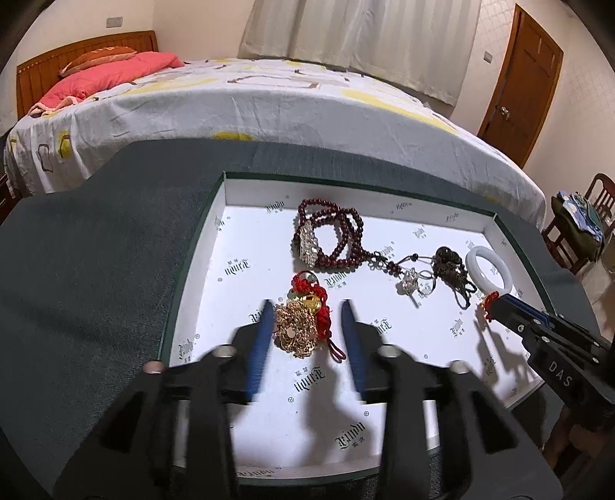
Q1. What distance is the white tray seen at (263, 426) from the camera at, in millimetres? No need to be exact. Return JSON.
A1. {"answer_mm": 96}

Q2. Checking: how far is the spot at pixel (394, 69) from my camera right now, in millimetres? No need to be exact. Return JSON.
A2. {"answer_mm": 1235}

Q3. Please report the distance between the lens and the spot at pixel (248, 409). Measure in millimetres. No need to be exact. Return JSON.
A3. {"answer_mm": 102}

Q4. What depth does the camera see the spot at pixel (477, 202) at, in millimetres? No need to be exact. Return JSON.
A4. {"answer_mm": 362}

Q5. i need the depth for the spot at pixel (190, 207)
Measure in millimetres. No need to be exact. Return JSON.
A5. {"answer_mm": 204}

